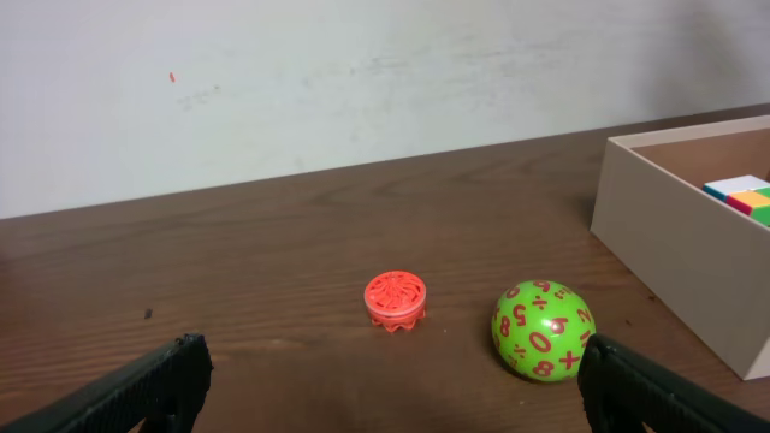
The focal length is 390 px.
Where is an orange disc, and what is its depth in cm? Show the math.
Position in the image: (394, 294)
Edges: (365, 301), (425, 301)
Span in the image = 425 - 365 = 60 px
Real span ≈ 4.9 cm
Depth = focal length · real span / span in the image = 390 · 4.9 / 60 = 31.9 cm
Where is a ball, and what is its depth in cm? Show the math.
Position in the image: (544, 325)
Edges: (521, 373), (560, 284)
Span in the image = √((560 - 521)² + (373 - 284)²) = 97 px
Real span ≈ 6.2 cm
Depth = focal length · real span / span in the image = 390 · 6.2 / 97 = 24.9 cm
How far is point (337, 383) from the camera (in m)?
0.283
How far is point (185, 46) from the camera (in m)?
0.498
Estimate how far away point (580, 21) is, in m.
0.541
